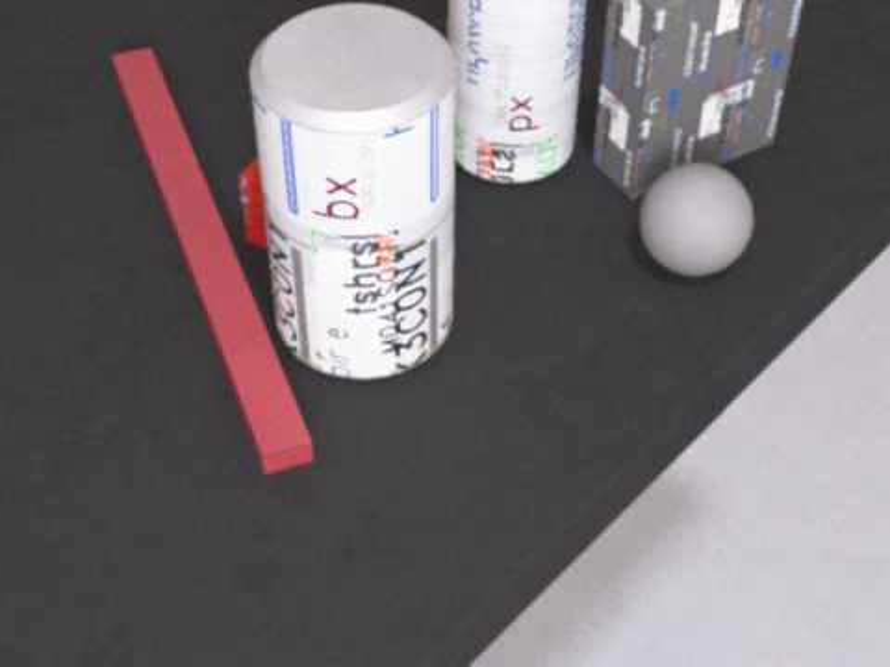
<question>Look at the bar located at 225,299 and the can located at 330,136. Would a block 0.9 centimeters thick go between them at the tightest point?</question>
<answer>nope</answer>
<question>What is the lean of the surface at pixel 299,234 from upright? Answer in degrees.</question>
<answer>0°</answer>
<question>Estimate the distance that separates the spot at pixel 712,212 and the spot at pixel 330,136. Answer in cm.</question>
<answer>16.4 centimeters</answer>
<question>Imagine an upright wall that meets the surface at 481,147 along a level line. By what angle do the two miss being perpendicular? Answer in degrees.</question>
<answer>90°</answer>
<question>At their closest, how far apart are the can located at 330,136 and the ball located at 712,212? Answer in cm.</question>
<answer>7.6 centimeters</answer>
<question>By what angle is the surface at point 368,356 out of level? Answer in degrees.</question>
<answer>90°</answer>
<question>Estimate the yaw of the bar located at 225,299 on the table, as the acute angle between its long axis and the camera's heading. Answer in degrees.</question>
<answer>21°</answer>
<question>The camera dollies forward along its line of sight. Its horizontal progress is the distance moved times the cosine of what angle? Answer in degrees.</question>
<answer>47°</answer>
